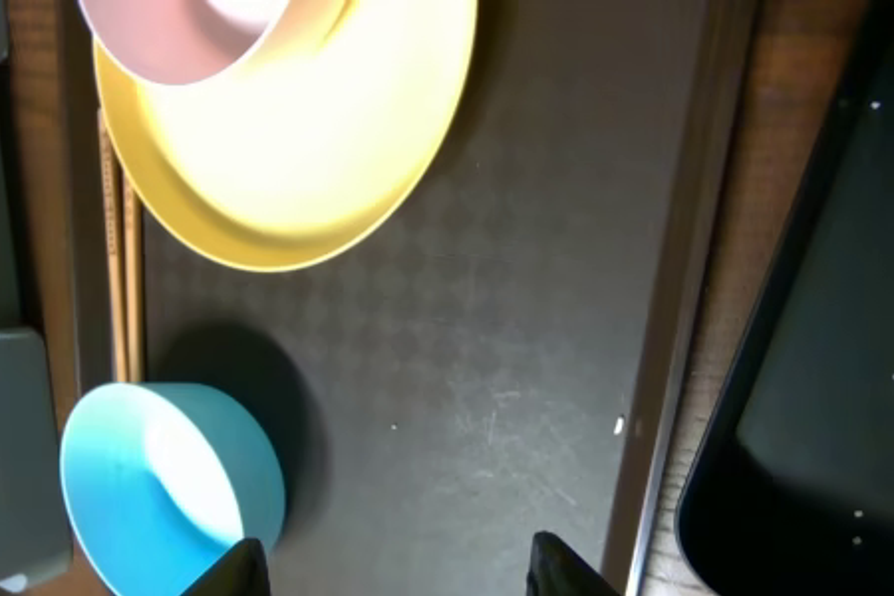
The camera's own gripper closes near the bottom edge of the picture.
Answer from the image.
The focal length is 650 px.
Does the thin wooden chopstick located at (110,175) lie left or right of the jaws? Left.
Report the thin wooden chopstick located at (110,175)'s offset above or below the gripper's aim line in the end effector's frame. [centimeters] 1.8 centimeters up.
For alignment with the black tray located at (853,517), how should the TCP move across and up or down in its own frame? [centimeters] 14.6 centimeters to the right, 5.9 centimeters down.
